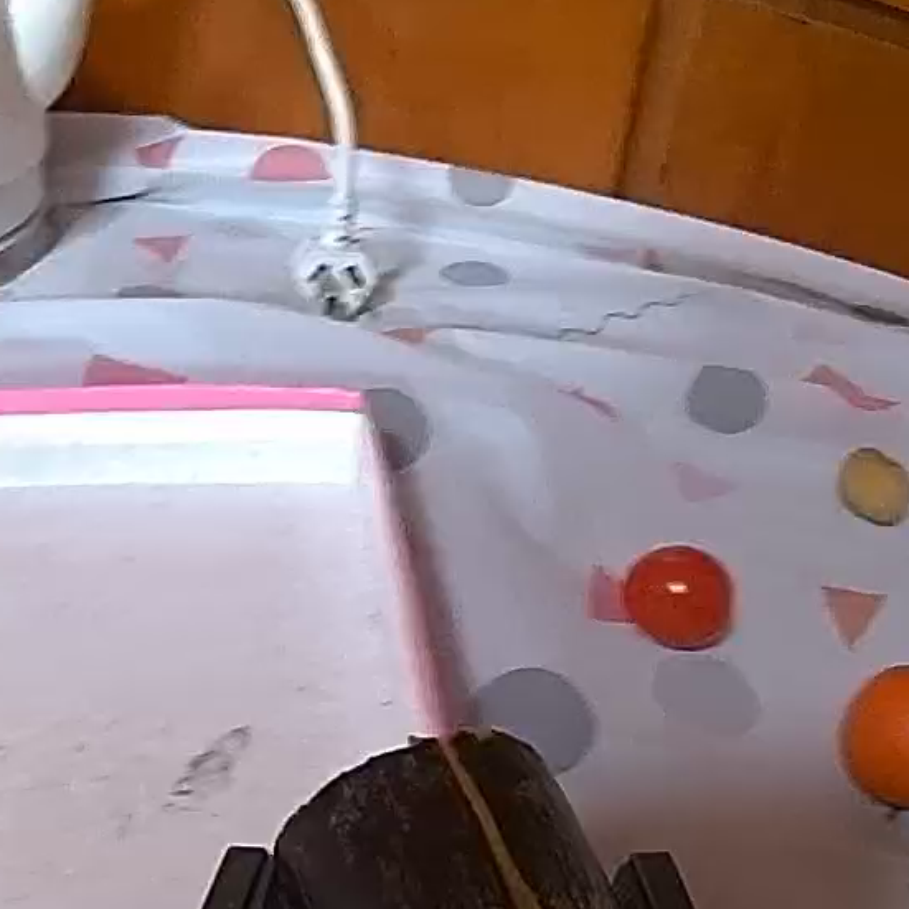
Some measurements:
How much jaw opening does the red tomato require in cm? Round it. 3 centimeters or so.
